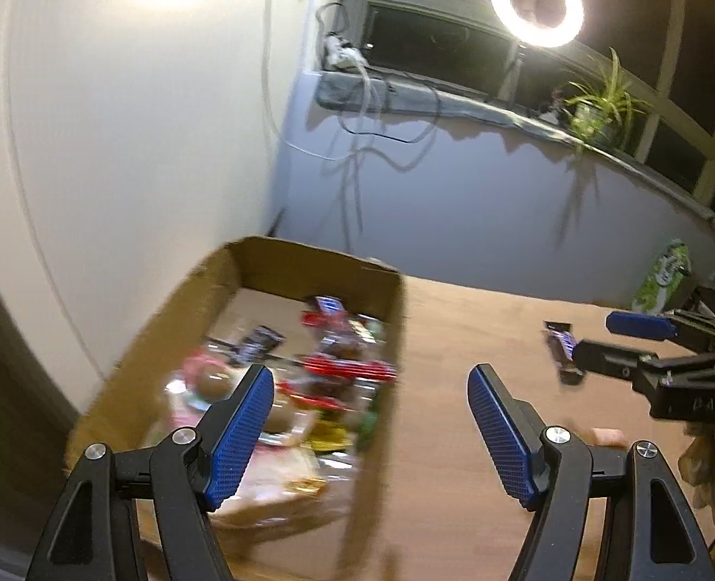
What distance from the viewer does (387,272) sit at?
11.36 inches

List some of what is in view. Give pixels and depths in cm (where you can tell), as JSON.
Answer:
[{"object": "green packet", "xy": [664, 272]}, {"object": "open cardboard box", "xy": [318, 255], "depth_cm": 29.7}, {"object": "plant", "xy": [600, 105], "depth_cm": 54.5}, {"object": "ring light", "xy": [536, 4]}]

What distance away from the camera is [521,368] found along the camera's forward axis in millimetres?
299

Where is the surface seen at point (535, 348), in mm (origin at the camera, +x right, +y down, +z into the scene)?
(195, 65, 324)

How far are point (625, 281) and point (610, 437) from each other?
0.835 meters

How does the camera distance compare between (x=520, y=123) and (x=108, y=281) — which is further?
(x=520, y=123)

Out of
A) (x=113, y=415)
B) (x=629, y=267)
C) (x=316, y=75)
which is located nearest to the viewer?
(x=113, y=415)

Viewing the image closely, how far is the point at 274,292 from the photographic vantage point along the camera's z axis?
0.324 m

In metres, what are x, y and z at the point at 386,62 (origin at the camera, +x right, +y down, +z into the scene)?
(0.113, -0.956, 1.155)

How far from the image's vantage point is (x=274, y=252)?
30.2 centimetres

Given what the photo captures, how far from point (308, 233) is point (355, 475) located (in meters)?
0.673

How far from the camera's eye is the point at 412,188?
2.340 ft

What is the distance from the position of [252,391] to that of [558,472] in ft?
0.292

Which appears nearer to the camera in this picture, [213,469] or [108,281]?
[213,469]

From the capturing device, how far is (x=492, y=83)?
3.730 feet

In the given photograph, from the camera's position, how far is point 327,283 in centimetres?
31.0

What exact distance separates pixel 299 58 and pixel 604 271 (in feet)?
3.198

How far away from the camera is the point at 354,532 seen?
160 mm
